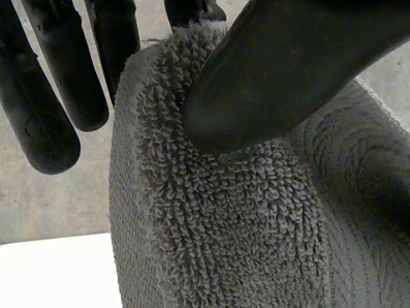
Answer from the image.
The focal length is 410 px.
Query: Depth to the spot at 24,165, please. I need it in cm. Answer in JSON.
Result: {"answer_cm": 61.6}
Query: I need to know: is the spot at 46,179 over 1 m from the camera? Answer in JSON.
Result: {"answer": false}
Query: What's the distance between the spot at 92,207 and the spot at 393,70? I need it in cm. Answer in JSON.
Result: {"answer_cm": 55.5}
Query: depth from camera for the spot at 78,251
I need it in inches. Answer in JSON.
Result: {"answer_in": 22.9}
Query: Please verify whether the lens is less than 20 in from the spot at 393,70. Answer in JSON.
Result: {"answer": false}
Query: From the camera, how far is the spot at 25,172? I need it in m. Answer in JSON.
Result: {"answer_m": 0.617}
